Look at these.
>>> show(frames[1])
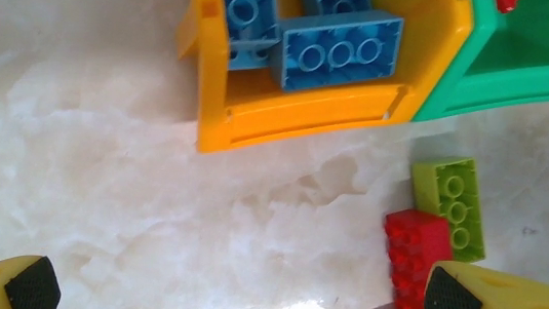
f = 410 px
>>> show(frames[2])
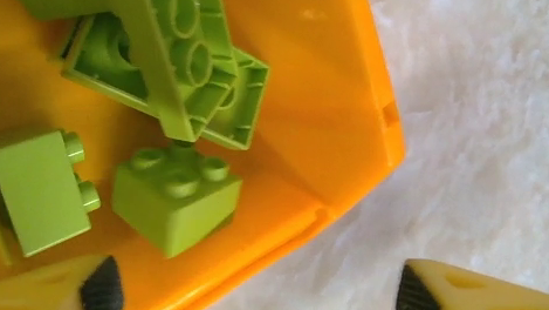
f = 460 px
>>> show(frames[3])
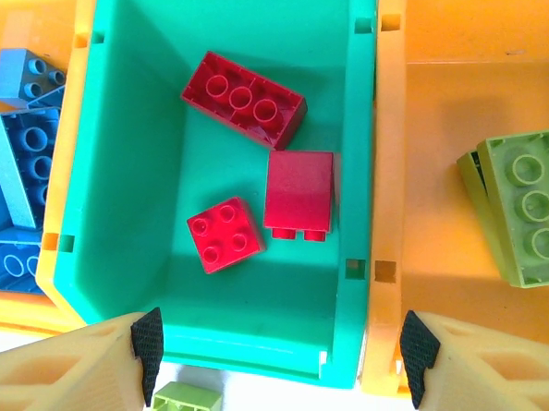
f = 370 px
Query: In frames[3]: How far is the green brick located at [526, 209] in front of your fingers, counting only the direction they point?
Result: 2.6 inches
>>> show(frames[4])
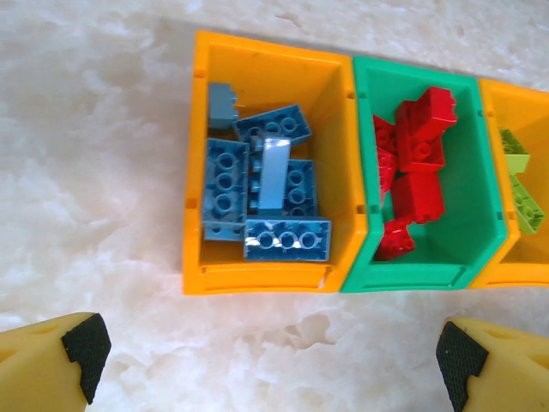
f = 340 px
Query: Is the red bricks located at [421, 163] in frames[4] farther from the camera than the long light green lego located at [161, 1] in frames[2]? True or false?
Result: true
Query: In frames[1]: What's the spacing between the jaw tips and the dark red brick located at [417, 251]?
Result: 6.9 inches
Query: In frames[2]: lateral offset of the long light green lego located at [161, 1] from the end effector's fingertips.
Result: left: 0.9 inches
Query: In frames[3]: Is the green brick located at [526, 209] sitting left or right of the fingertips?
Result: right
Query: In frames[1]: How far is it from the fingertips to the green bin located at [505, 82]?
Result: 8.2 inches
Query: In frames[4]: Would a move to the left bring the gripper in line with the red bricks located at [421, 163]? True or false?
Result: false
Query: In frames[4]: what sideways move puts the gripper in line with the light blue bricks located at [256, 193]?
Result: left: 0.4 inches
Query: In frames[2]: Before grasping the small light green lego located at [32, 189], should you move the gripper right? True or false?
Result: false
